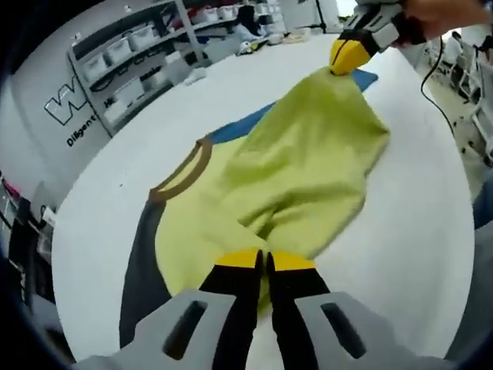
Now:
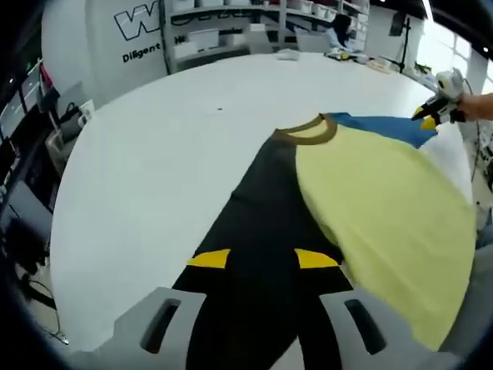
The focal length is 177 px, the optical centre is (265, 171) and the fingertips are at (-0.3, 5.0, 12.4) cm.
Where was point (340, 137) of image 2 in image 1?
[212, 162]
